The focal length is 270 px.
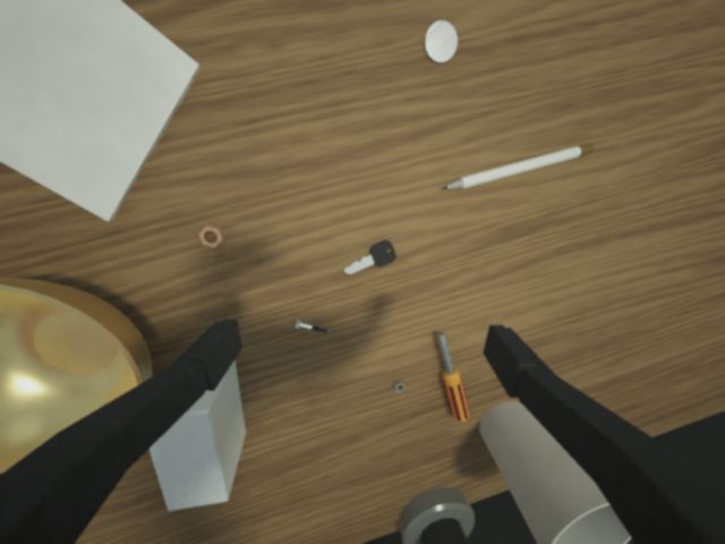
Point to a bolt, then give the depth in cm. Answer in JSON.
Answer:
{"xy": [309, 326], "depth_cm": 21.6}

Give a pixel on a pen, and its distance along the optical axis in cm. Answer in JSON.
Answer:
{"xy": [521, 167], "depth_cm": 20.1}

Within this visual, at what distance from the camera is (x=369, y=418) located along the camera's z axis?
0.264 metres

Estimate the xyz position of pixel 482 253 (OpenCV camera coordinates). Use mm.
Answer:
(101, -16, 227)

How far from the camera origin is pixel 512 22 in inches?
6.93

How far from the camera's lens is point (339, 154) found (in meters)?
0.183

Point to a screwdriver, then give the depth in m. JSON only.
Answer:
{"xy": [452, 383], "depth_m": 0.248}

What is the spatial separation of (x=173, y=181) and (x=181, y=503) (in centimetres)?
21.6

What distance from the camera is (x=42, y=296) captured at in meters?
0.136

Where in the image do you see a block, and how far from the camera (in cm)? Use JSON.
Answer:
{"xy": [202, 448], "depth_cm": 17.2}

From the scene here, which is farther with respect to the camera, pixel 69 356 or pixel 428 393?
pixel 428 393

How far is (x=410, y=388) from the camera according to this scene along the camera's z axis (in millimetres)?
261

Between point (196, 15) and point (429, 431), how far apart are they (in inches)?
14.79

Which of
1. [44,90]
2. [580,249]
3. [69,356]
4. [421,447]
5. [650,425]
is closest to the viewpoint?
[44,90]

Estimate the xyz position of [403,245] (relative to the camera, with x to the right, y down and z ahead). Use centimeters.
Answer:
(3.3, -2.1, 21.3)

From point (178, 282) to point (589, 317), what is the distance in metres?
0.372

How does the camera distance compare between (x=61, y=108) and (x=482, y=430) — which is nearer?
(x=61, y=108)

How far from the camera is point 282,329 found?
0.714 feet

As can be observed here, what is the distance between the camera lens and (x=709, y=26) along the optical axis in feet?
0.655

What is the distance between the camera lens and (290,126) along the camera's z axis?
173mm

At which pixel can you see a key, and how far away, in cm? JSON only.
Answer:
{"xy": [374, 257], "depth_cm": 20.8}

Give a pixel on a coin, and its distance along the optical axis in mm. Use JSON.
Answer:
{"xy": [441, 41], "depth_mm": 171}

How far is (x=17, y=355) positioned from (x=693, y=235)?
0.570 meters
